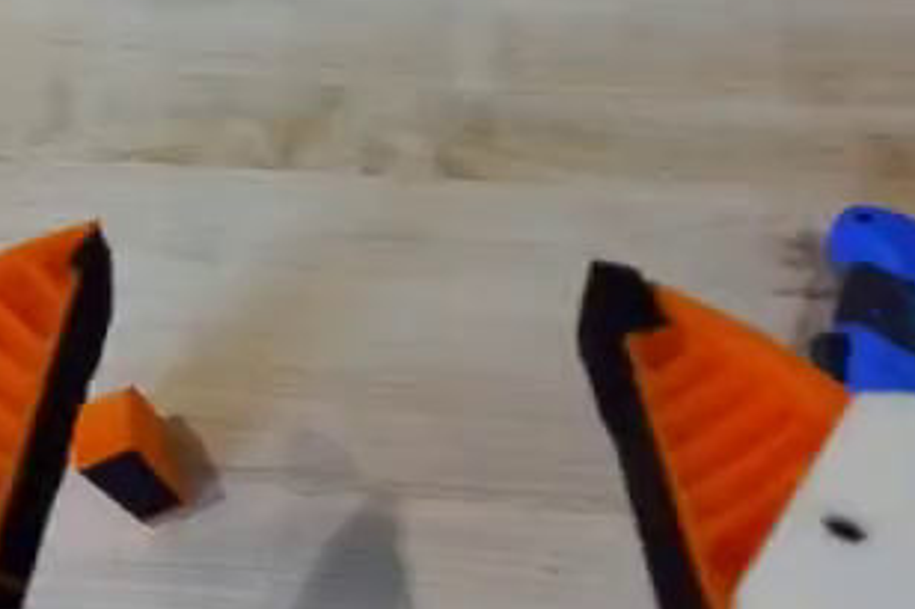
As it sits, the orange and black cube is 89 millimeters tall.
